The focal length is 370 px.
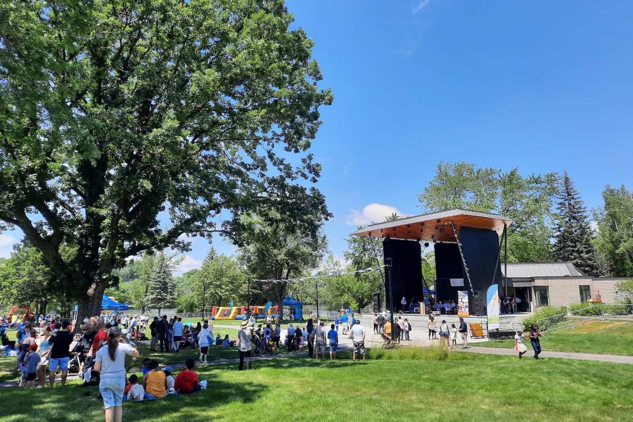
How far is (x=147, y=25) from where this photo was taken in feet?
45.9

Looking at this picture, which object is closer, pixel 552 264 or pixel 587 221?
pixel 552 264

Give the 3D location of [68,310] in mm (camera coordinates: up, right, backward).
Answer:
(-11028, -27467, -41062)

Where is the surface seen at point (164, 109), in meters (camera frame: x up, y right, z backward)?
(3.94, -5.88, -14.37)

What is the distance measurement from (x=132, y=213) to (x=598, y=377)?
55.5 feet

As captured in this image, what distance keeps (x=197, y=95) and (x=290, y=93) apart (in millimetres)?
3778

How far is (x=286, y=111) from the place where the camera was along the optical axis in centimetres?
1584

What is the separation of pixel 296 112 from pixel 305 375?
1047cm

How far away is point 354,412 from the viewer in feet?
22.4

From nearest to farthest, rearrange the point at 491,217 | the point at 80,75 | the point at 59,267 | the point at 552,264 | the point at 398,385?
the point at 398,385 < the point at 80,75 < the point at 59,267 < the point at 491,217 < the point at 552,264

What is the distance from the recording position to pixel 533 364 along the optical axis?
39.4ft

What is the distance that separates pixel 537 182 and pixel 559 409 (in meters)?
46.0

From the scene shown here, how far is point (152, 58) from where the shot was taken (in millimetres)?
15023

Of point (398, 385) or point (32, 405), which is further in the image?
point (398, 385)

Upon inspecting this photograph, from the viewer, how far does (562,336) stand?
60.4 feet

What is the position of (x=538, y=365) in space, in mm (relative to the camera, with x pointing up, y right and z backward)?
(-4936, 7089, -11805)

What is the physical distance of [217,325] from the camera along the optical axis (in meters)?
34.2

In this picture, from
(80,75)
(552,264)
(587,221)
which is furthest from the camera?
(587,221)

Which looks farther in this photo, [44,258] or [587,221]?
[587,221]

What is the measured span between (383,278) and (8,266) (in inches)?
1573

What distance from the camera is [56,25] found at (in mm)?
11602

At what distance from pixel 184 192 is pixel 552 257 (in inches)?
2275

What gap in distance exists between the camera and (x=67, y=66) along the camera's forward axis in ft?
31.8
